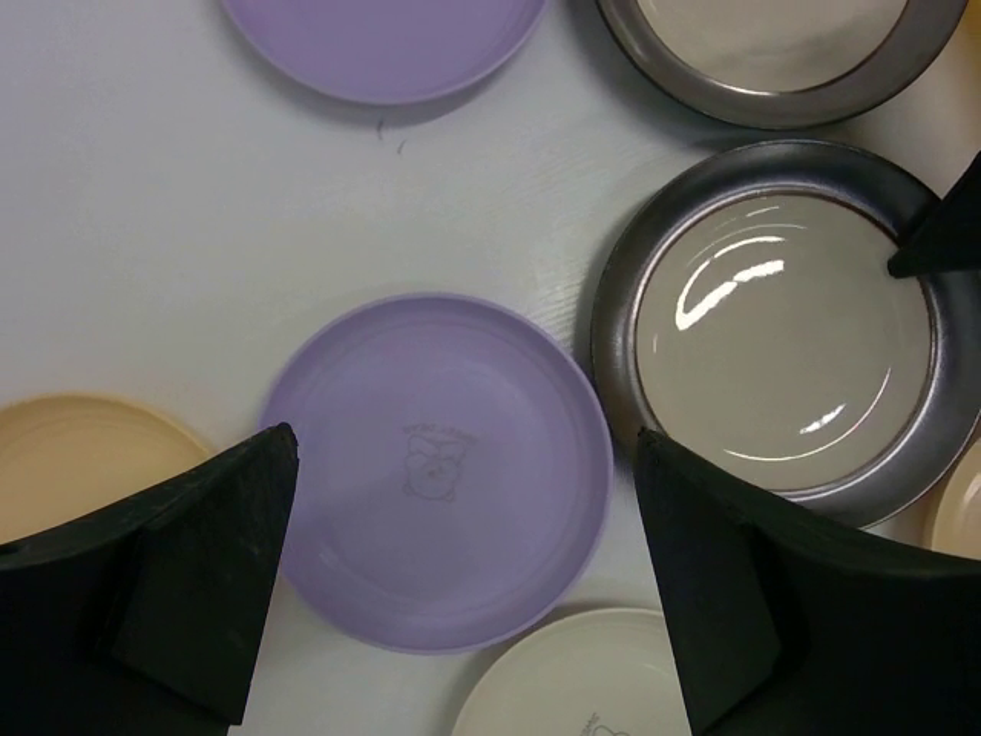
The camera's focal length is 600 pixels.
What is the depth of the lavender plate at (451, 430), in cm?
33.6
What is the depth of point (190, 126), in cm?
34.7
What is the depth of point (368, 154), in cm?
35.1
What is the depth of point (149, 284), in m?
0.346
